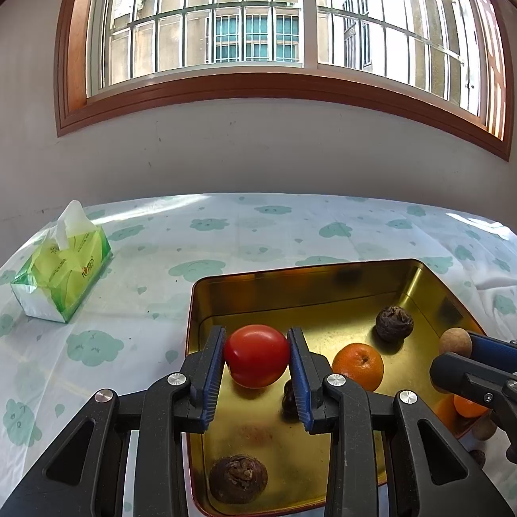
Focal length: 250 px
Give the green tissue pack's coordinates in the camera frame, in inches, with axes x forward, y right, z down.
(7.5, -8.4, 0.6)
